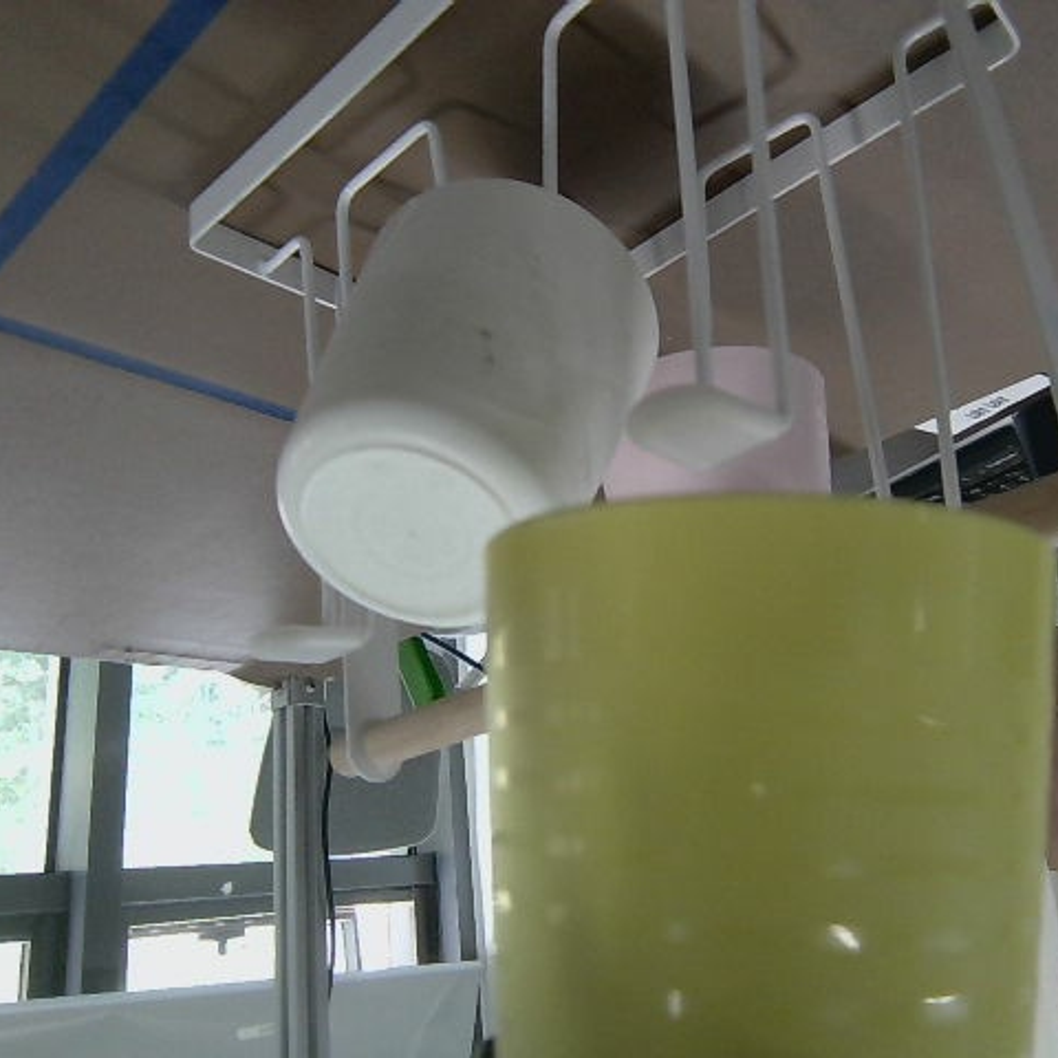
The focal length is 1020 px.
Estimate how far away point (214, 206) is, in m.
0.313
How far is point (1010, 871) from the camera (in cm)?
12.0
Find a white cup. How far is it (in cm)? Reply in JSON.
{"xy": [463, 397], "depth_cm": 18.4}
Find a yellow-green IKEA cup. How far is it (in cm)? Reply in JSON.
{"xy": [772, 772], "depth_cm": 10.9}
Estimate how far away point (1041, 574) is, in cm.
12.6
